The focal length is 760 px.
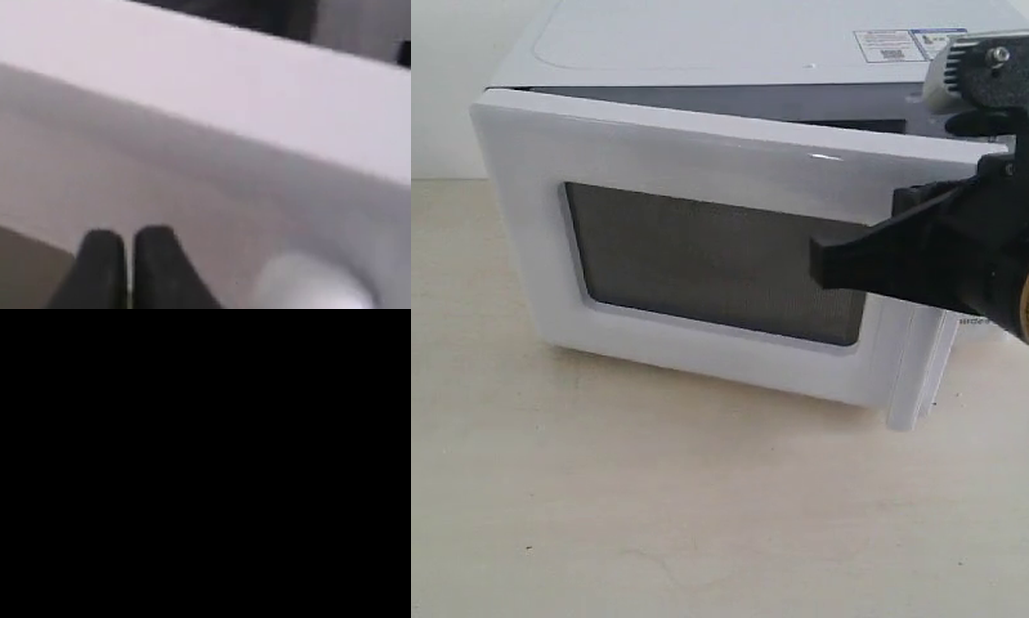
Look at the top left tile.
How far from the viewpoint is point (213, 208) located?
12.4 centimetres

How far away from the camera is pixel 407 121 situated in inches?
4.57

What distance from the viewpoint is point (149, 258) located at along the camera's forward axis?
10.6 centimetres

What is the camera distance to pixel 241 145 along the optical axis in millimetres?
114

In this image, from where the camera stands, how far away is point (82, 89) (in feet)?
0.391

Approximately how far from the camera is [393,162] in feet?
0.364

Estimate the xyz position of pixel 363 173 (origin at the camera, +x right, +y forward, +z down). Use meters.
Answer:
(0.022, 0.110, 0.002)

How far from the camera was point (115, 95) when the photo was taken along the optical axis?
11.8cm

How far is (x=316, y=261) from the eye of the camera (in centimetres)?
12.3

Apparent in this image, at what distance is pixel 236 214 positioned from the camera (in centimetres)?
12.3
